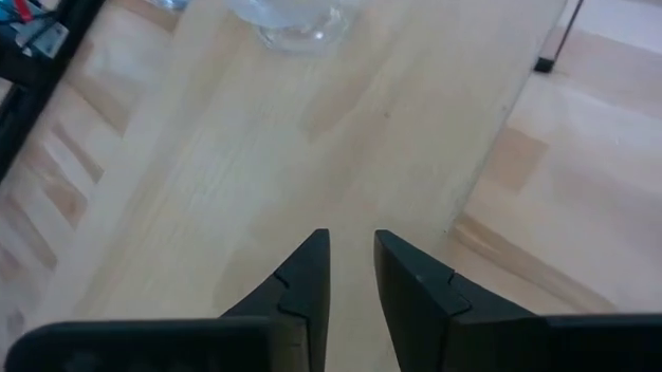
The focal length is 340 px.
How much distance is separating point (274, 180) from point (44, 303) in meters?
0.176

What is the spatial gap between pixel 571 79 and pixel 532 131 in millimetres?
47

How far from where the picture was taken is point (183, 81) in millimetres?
200

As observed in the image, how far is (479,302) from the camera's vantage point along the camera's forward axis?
0.065 metres

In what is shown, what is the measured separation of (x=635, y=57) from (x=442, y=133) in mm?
211

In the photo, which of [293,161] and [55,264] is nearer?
[293,161]

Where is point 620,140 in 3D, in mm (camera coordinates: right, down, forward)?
(198, -32, 236)

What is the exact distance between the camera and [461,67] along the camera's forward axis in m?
0.139

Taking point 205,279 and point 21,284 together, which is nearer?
point 205,279

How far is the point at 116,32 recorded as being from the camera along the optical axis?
1.600 feet

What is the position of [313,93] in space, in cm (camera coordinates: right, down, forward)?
(-0.8, -4.4, 16.4)

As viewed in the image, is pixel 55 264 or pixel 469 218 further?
pixel 55 264

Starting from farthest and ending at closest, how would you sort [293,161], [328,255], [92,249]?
[92,249] > [293,161] > [328,255]

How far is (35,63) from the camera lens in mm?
502

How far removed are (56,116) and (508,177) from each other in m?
0.606

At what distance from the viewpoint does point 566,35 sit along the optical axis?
10.30 inches

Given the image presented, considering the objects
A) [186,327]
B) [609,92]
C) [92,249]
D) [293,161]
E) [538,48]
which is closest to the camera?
[186,327]

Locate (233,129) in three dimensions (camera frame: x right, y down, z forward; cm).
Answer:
(-5.1, -2.9, 17.9)

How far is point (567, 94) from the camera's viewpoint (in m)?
0.254

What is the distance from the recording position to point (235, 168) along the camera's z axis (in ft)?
0.570

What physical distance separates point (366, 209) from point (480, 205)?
15.4 centimetres

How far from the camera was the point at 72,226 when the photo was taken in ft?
1.452

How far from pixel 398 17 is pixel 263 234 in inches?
4.56
